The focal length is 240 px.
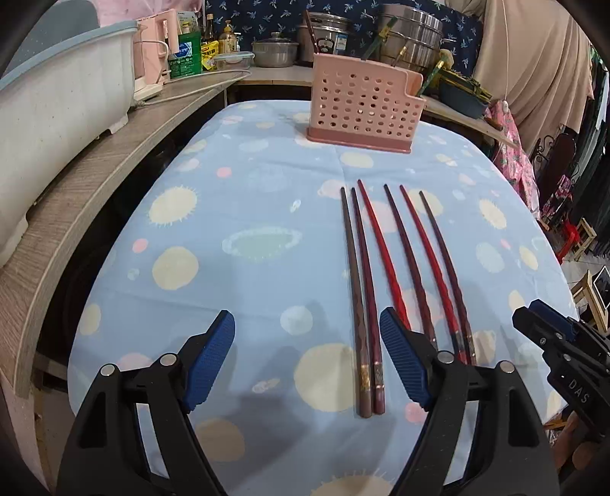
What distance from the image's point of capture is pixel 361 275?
20.2cm

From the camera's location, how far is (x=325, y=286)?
0.193 metres

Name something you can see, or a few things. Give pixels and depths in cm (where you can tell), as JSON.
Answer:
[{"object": "pink perforated utensil holder", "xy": [362, 107], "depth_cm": 30.3}, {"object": "blue spotted tablecloth", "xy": [229, 214], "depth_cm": 23.6}, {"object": "wooden counter", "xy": [95, 164]}, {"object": "pink kettle", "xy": [156, 50]}, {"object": "white-and-blue tub", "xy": [57, 99]}]

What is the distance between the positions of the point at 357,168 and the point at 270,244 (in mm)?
175

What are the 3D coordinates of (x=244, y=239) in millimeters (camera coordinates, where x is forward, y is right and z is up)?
(218, -58, 8)

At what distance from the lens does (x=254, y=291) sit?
0.607 ft

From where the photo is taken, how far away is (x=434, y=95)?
70.5 centimetres

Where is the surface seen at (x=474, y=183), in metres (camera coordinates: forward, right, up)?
(0.331, 0.302, 0.115)

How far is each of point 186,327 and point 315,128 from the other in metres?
0.328

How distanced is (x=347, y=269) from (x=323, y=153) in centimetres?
19.9

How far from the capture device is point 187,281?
18.4 centimetres

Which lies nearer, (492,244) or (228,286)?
(228,286)

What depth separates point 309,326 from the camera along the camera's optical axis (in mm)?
171

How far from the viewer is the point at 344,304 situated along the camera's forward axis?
0.184 metres

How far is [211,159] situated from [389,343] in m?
0.319

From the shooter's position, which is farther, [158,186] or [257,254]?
[158,186]

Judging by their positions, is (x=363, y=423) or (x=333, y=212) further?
(x=333, y=212)

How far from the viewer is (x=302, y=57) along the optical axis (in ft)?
2.373
